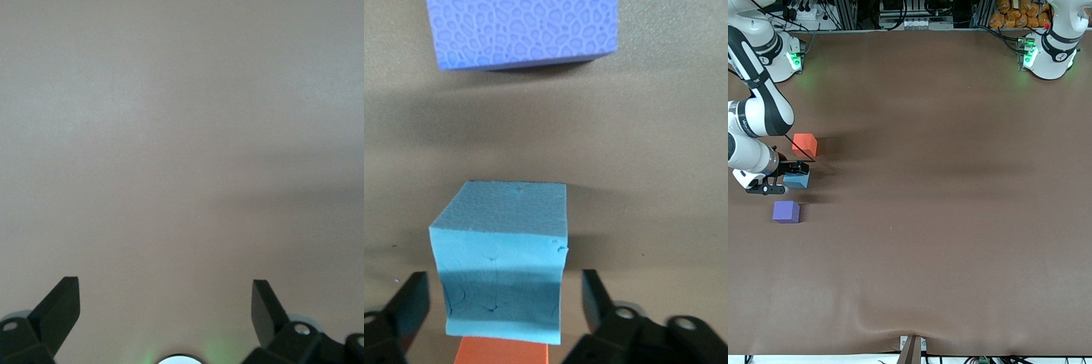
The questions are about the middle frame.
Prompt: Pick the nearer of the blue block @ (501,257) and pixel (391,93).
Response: The blue block @ (501,257).

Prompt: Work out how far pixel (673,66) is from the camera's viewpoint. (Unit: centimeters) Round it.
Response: 14 cm.

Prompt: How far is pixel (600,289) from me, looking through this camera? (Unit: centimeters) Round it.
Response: 13 cm.

